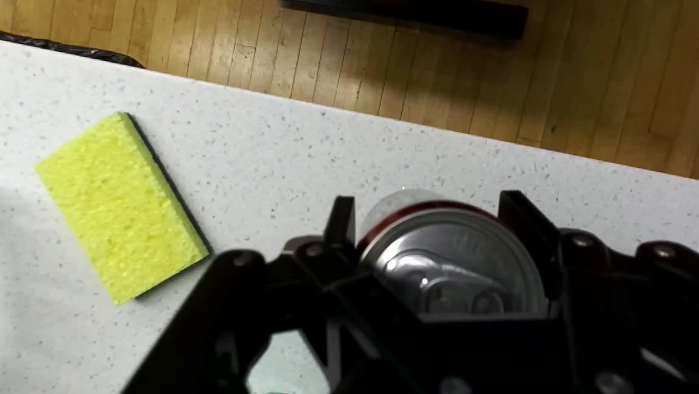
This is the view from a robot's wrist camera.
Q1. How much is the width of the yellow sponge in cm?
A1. 7.2

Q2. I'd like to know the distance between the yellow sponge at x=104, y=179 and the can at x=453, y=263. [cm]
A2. 24.8

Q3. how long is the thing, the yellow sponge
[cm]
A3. 10.9

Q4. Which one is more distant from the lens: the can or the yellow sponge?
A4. yellow sponge

